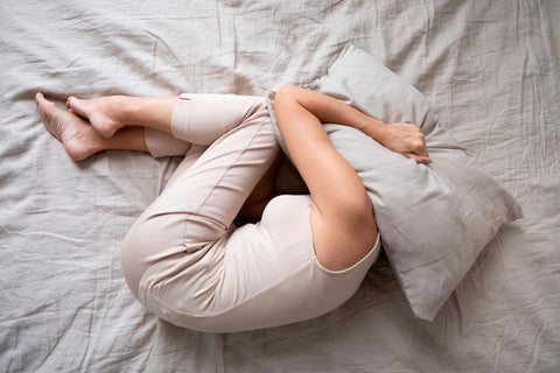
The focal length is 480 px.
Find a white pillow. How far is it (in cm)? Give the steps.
Pixel: (414, 191)
Endpoints: (347, 47), (463, 275)
Size in the image = √((463 − 347)² + (275 − 47)²) = 256 px
True size ≈ 60.4 cm
Depth = focal length × true size ÷ size in the image = 480 × 60.4 ÷ 256 = 113.2 cm
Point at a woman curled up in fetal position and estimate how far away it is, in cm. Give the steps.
Pixel: (235, 184)
Endpoints: (39, 111), (378, 251)
Size in the image = √((378 − 39)² + (251 − 111)²) = 367 px
True size ≈ 87.8 cm
Depth = focal length × true size ÷ size in the image = 480 × 87.8 ÷ 367 = 114.8 cm
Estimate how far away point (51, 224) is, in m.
1.28
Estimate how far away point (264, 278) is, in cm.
108.3
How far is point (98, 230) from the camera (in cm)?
129.4
